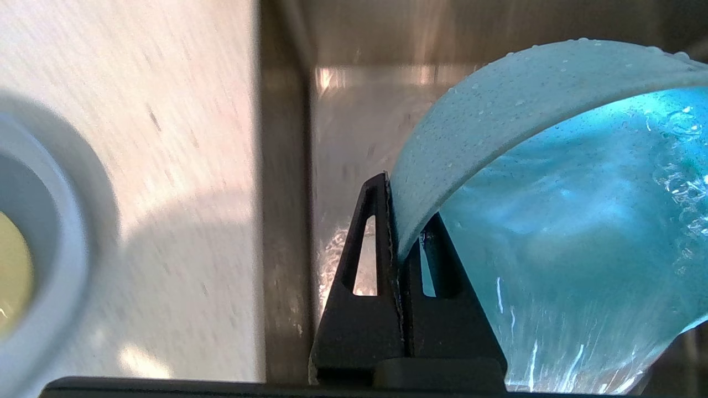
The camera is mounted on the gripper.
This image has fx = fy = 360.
How far from the camera would you say the surface at column 313, row 69 is?
A) 27.2 cm B) 76.0 cm C) 127.2 cm D) 45.5 cm
Answer:
D
Depth to the surface at column 104, row 26, please.
A) 11.6 cm B) 24.6 cm
Answer:
B
How far does the surface at column 690, row 41 lie from the point of view of this shot?
A) 77.2 cm B) 43.0 cm C) 24.0 cm
Answer:
B
